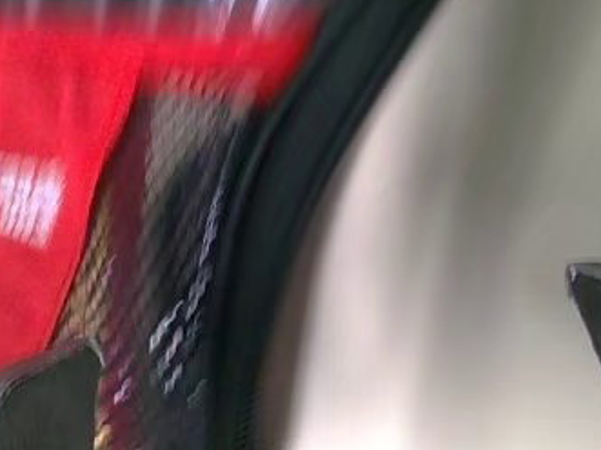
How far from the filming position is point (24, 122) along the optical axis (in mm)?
167

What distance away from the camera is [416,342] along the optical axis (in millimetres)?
136

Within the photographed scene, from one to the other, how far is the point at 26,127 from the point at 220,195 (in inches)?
2.33

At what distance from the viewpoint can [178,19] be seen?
142mm

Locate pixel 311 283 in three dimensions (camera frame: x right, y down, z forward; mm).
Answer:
(2, 12, 147)

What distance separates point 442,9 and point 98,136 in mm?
73

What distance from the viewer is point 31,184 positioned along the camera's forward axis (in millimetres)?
165

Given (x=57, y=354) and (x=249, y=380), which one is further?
(x=249, y=380)

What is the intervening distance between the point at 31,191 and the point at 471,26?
0.102m

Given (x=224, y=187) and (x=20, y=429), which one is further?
(x=224, y=187)

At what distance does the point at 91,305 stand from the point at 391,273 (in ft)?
0.215

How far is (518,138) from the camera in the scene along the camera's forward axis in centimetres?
12.8

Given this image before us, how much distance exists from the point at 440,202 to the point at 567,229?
23 millimetres

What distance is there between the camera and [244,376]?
14.5cm

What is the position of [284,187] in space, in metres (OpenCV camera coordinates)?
(-0.003, -0.007, 0.138)

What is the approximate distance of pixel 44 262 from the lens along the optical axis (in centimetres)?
16.3

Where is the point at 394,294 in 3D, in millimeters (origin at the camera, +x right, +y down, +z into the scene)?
(18, 14, 139)

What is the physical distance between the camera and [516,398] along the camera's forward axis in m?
0.126

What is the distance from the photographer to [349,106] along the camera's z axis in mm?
134

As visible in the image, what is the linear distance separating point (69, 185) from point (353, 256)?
0.065m

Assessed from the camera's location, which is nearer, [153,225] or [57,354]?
[57,354]
